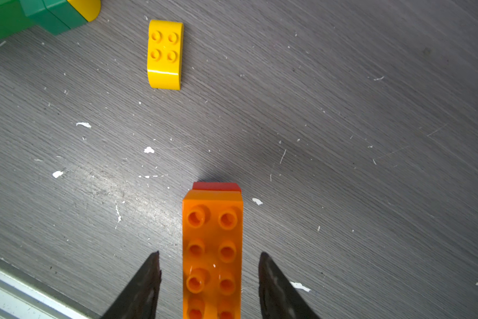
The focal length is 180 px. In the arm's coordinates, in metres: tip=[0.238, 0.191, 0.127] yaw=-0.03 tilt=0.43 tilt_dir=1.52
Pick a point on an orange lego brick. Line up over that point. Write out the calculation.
Orange lego brick: at (211, 208)
Where the gripper would land: (213, 259)
Offset right in the image ~ -0.002 m
Offset up in the image ~ 0.025 m
Image right, in the arm's axes = (cos(yaw), sin(yaw)) = (cos(-0.03), sin(-0.03)) = (1.000, -0.030)
Image up, in the arm's axes = (-sin(yaw), cos(yaw)) = (0.030, 1.000)
Move = offset right * image right + offset up * image up = -0.002 * (1.000, -0.030) + 0.025 * (0.030, 1.000) = (-0.001, 0.025) m
Goal = tip + move = (0.238, 0.191) + (-0.001, 0.025) = (0.237, 0.216) m
Length of the move = sqrt((-0.001)**2 + 0.025**2) = 0.025 m
Lined up before the move (within 0.02 m)? 0.025 >= 0.02, so no
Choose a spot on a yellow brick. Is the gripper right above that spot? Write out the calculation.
Yellow brick: at (166, 32)
Where the gripper would land: (213, 259)
Offset right in the image ~ -0.046 m
Offset up in the image ~ 0.159 m
Image right, in the arm's axes = (cos(yaw), sin(yaw)) = (cos(-0.03), sin(-0.03)) = (1.000, -0.030)
Image up, in the arm's axes = (-sin(yaw), cos(yaw)) = (0.030, 1.000)
Move = offset right * image right + offset up * image up = -0.046 * (1.000, -0.030) + 0.159 * (0.030, 1.000) = (-0.041, 0.160) m
Goal = tip + move = (0.238, 0.191) + (-0.041, 0.160) = (0.197, 0.351) m
Length of the move = sqrt((-0.041)**2 + 0.160**2) = 0.165 m
Lined up (within 0.02 m)? 0.165 >= 0.02, so no
